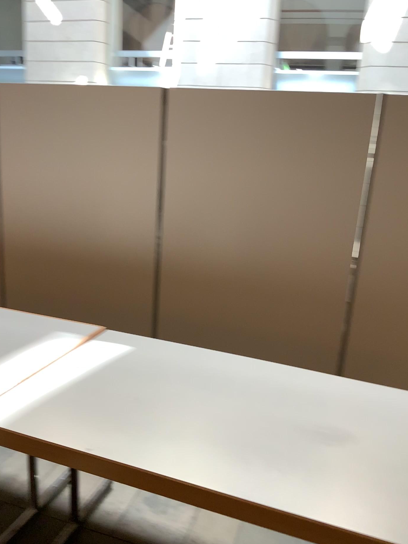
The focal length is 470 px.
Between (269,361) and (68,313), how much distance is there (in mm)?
1465

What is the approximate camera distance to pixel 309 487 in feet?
4.06

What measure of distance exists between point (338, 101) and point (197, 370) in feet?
5.45

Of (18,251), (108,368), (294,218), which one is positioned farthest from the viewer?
(18,251)

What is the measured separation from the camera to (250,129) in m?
2.72

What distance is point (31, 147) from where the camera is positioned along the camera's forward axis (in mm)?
3174

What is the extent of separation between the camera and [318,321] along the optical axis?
2844 mm

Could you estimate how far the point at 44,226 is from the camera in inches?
129

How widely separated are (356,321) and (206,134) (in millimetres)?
1427

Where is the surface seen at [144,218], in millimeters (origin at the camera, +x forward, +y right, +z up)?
(3030, -387, 349)

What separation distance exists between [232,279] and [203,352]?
3.14 ft

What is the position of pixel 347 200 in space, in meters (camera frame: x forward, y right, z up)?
(2.64, 0.80, 0.40)

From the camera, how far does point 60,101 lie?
9.97 ft

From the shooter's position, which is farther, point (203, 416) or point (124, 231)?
point (124, 231)

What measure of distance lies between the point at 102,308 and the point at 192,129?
1365 mm

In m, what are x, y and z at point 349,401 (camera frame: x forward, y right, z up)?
(1.70, 0.53, -0.47)

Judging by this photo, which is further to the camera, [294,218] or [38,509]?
[294,218]

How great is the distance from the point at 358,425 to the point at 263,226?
4.91ft

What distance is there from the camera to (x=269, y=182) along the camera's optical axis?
9.02 feet

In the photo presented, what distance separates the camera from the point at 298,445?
55.6 inches

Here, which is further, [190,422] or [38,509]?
[38,509]

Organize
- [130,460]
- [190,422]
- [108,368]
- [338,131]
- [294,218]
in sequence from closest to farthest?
1. [130,460]
2. [190,422]
3. [108,368]
4. [338,131]
5. [294,218]

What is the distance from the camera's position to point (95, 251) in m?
3.19
